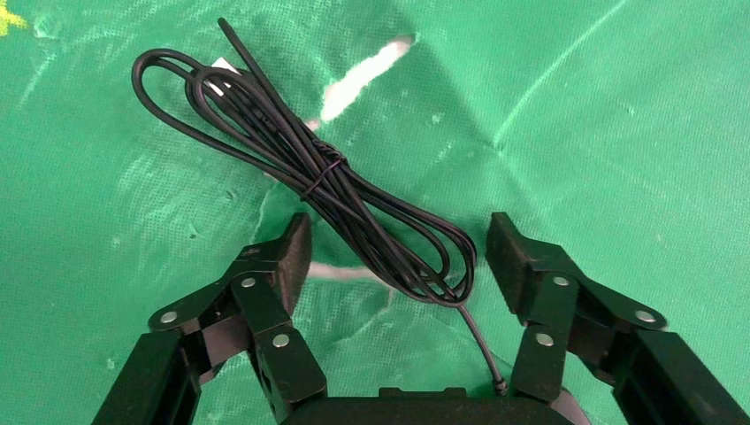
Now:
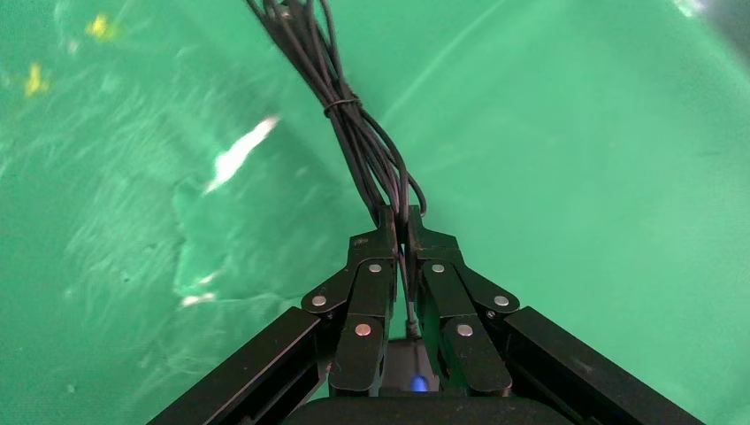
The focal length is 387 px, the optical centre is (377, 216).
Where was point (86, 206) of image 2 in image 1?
[148, 131]
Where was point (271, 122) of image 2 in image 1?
[403, 45]
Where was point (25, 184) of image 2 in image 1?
[73, 91]
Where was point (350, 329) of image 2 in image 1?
on the gripper
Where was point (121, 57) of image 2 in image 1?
out of view
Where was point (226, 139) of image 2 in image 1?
[341, 61]
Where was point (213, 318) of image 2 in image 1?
[297, 299]
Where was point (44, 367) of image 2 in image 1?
[81, 332]
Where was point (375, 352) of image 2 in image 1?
on the gripper
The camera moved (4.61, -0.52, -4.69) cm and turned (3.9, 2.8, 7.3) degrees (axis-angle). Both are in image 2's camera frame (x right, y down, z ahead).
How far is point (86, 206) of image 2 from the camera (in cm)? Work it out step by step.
In image 1: (148, 131)
Lens distortion: small
With the camera's turn undone = (148, 131) rotated by (-3.9, -2.8, -7.3) degrees = (117, 187)
Disparity in x = 117 - 86 = 31 px
Pixels from centre = 117 - 377 = -260 px
Depth = (focal length · move right - pixels from centre · move ahead) / disparity = (387 · 4.61 - (-260) · (-4.69)) / 31 = (1784.07 - 1219.4) / 31 = 564.67 / 31 = 18.2 cm
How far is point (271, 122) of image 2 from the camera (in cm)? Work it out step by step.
In image 1: (403, 45)
Lens distortion: small
With the camera's turn undone = (403, 45) rotated by (-3.9, -2.8, -7.3) degrees = (364, 75)
Disparity in x = 364 - 271 = 93 px
Pixels from centre = 364 - 377 = -13 px
Depth = (focal length · move right - pixels from centre · move ahead) / disparity = (387 · 4.61 - (-13) · (-4.69)) / 93 = (1784.07 - 60.97) / 93 = 1723.1 / 93 = 18.5 cm
